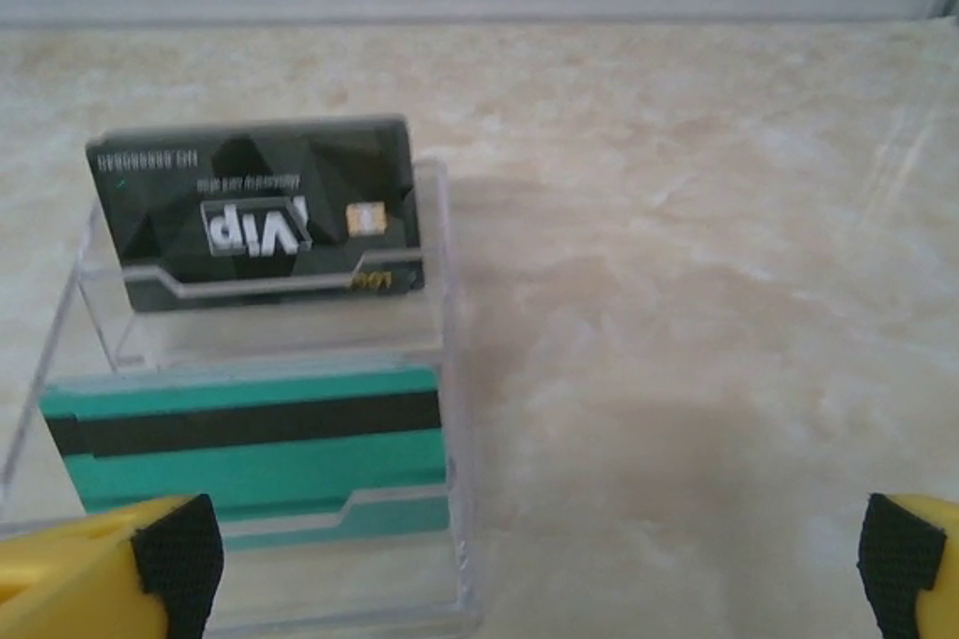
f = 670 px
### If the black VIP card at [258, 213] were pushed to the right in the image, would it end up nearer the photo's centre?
Yes.

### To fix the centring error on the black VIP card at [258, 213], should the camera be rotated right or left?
Left.

